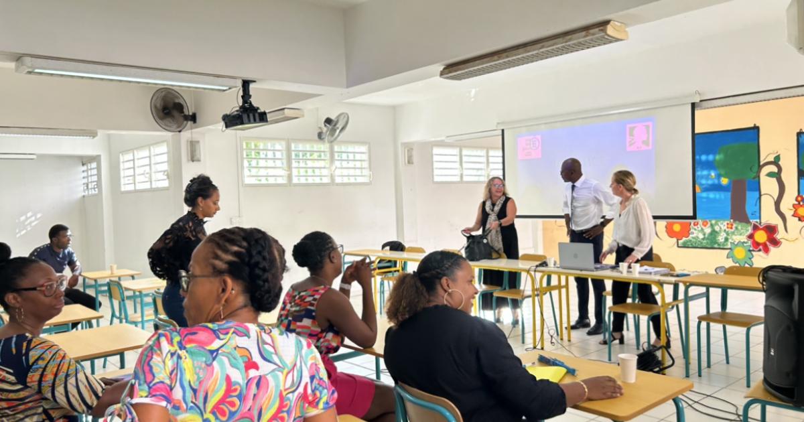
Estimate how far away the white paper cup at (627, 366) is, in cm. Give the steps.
Edge pixels: (627, 353), (627, 383)
Physical span ~ 11.2 cm
Span in pixels = 383 - 353 = 30 px
Focal length ~ 570 px
Depth = focal length * physical span / span in pixels = 570 * 11.2 / 30 = 212.8 cm
